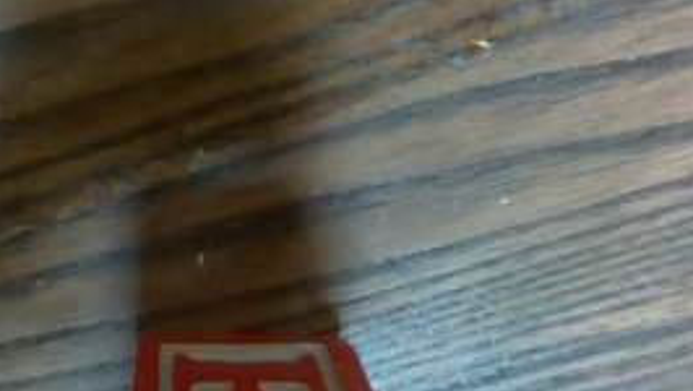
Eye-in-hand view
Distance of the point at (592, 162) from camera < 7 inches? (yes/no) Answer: yes
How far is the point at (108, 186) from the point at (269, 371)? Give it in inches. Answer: About 1.3 inches, straight-line.
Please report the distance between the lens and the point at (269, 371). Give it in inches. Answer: Roughly 4.2 inches from the viewpoint.
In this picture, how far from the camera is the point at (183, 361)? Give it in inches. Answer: 4.2 inches, roughly.
